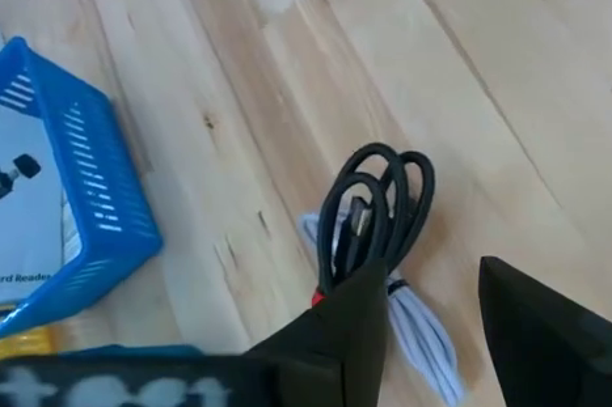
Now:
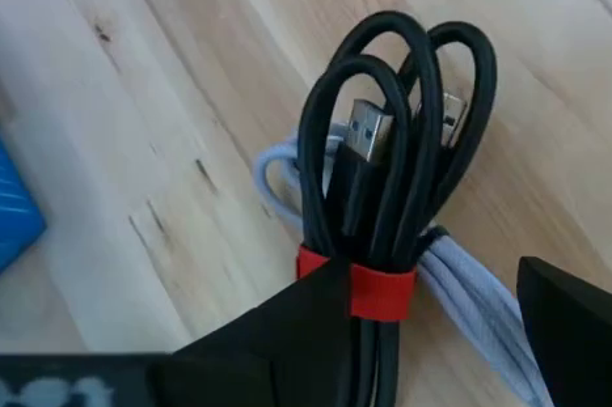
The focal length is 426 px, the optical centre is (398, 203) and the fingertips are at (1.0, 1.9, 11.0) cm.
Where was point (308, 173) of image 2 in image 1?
[323, 242]
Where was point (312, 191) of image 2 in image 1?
[324, 253]
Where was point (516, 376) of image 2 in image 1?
[430, 376]
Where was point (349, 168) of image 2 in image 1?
[344, 236]
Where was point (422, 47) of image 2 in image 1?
[395, 165]
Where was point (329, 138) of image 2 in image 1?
[337, 212]
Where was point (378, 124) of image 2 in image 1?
[362, 215]
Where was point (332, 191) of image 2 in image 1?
[339, 249]
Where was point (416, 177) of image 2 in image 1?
[389, 243]
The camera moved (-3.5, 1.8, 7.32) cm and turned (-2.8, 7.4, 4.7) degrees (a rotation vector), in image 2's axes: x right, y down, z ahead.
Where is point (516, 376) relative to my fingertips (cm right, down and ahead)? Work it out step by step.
In image 1: (430, 376)
Lens distortion: small
Without the rotation = (430, 376) rotated by (2.8, -7.4, -4.7) degrees = (388, 351)
Disparity in x = 388 - 516 = -128 px
Pixels from centre = 388 - 398 = -10 px
Depth = (focal length * move right - pixels from centre * move ahead) / disparity = (426 * (-3.5) - (-10) * 7.32) / (-128) = (-1491 - (-73.2)) / (-128) = -1417.8 / (-128) = 11.1 cm
Right of the camera = (x - centre x) * depth / focal length = (516 - 398) * 11.1 / 426 = 3.1 cm
Down from the camera = (y - centre y) * depth / focal length = (376 - 203) * 11.1 / 426 = 4.5 cm
From the fingertips = (right, down, depth) - fingertips = (3.1, 4.5, 11.1) - (1.0, 1.9, 11.0) = (2.1, 2.6, 0.1) cm
Between the fingers? no
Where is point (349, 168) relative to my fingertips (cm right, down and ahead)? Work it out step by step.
In image 1: (344, 236)
Lens distortion: small
Without the rotation = (344, 236) rotated by (2.8, -7.4, -4.7) degrees = (289, 222)
Disparity in x = 289 - 349 = -60 px
Pixels from centre = 289 - 398 = -109 px
Depth = (focal length * move right - pixels from centre * move ahead) / disparity = (426 * (-3.5) - (-109) * 7.32) / (-60) = (-1491 - (-797.88)) / (-60) = -693.12 / (-60) = 11.6 cm
Right of the camera = (x - centre x) * depth / focal length = (349 - 398) * 11.6 / 426 = -1.3 cm
Down from the camera = (y - centre y) * depth / focal length = (168 - 203) * 11.6 / 426 = -1.0 cm
From the fingertips = (right, down, depth) - fingertips = (-1.3, -1.0, 11.6) - (1.0, 1.9, 11.0) = (-2.3, -2.9, 0.6) cm
Between the fingers? no
